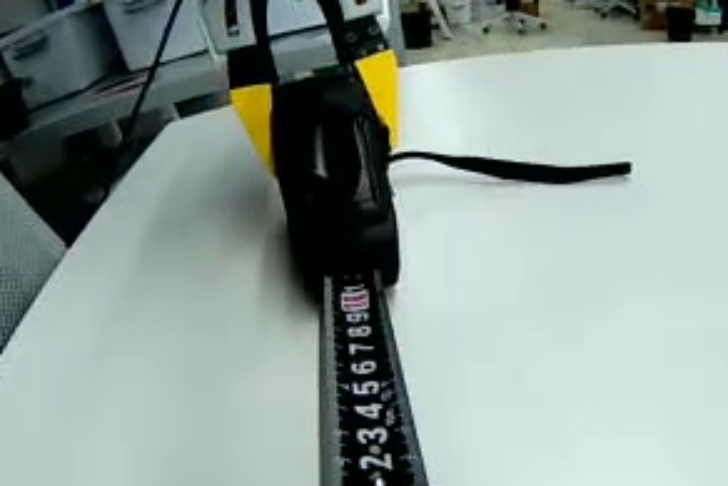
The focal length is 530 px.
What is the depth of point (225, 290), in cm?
25.0
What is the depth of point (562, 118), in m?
0.372
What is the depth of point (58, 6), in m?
1.898
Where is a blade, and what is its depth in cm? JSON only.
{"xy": [375, 479], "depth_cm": 12.5}
